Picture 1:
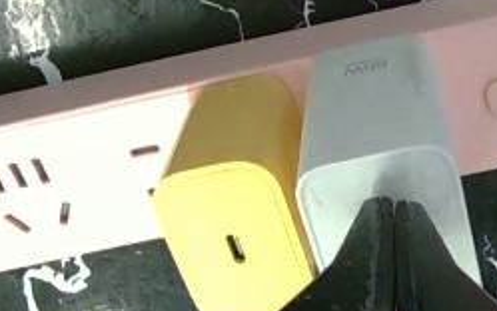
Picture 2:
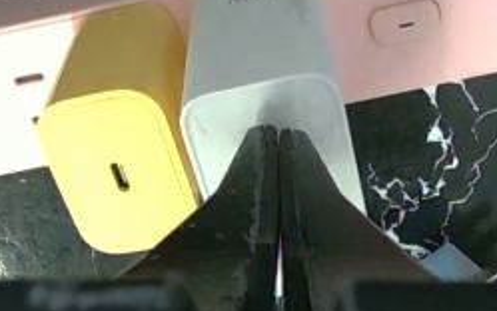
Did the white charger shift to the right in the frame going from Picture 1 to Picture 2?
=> no
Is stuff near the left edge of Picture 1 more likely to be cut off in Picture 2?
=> yes
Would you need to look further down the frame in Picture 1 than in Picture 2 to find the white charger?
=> yes
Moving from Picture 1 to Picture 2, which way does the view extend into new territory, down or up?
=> down
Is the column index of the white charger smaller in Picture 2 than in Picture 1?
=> yes
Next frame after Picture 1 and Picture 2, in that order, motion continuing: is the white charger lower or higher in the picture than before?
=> higher
